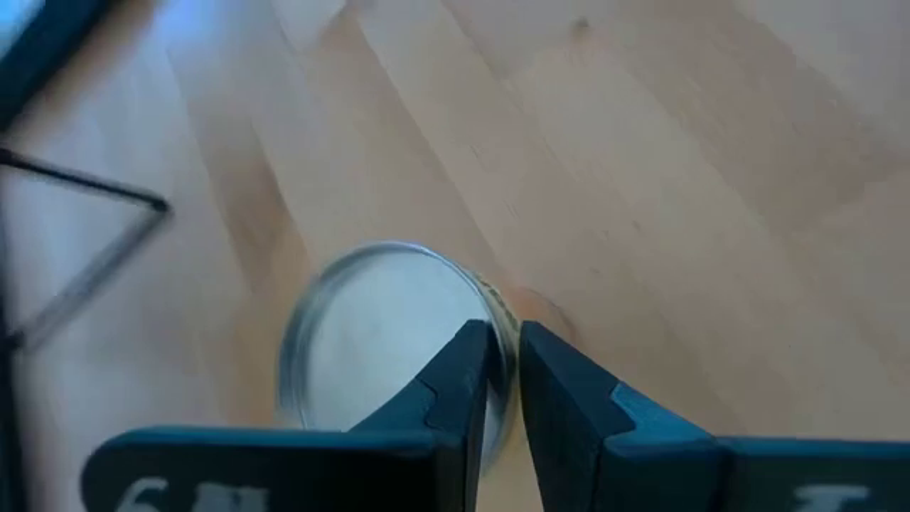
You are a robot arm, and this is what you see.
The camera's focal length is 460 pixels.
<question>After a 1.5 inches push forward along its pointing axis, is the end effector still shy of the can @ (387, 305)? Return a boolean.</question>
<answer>false</answer>
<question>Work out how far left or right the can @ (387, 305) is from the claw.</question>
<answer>Something like 0.029 metres left.</answer>
